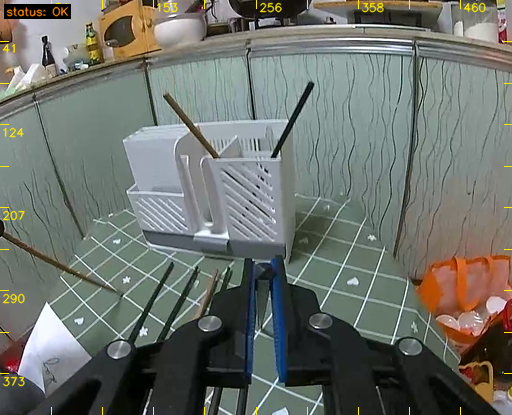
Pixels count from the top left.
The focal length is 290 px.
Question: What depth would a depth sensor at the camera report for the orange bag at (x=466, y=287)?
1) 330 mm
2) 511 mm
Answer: 2)

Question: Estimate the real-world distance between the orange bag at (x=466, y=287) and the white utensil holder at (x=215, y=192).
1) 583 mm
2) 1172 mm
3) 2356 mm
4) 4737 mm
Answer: 1)

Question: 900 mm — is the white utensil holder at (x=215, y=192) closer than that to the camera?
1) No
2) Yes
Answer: 2)

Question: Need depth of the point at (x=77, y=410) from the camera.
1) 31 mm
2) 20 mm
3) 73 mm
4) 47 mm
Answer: 4)

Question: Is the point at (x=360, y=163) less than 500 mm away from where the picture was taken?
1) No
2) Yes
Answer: 1)

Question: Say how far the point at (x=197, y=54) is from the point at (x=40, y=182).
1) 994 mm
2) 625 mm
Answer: 2)

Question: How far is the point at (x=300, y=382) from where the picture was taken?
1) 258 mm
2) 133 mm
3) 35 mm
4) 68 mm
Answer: 4)

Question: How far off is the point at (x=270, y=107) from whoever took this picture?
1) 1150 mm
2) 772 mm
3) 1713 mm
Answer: 2)

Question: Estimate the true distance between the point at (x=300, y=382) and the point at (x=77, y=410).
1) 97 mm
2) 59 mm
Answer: 2)

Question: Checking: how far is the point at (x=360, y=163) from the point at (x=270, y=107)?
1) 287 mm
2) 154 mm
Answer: 1)

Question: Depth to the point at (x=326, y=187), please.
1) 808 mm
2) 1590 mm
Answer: 1)

